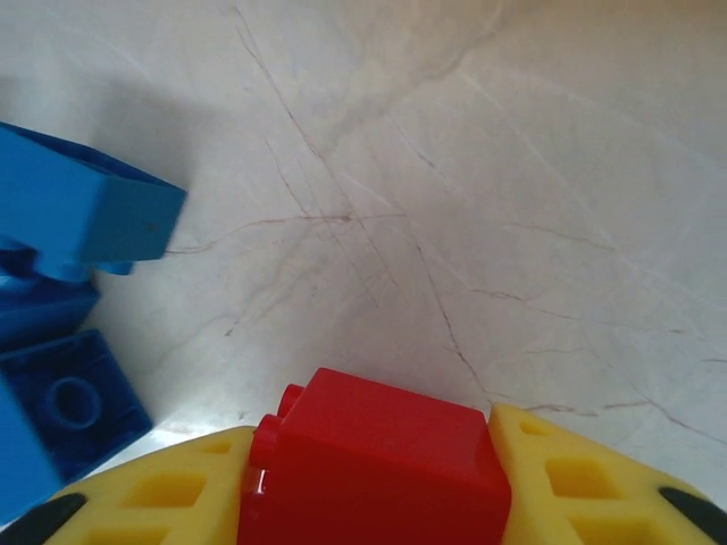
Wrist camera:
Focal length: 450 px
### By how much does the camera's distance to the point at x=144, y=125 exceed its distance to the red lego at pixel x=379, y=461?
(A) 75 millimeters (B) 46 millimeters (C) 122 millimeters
B

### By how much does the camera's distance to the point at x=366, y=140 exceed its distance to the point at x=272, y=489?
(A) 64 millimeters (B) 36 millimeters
B

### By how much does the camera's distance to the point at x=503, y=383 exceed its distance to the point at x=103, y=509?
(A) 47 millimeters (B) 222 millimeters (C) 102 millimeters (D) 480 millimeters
A

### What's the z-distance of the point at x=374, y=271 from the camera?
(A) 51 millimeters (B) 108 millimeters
B

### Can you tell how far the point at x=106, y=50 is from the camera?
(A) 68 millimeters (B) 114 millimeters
B

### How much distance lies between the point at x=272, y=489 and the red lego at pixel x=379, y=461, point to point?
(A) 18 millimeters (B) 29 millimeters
A

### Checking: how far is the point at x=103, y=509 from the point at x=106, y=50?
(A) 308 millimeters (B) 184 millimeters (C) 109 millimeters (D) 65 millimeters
C

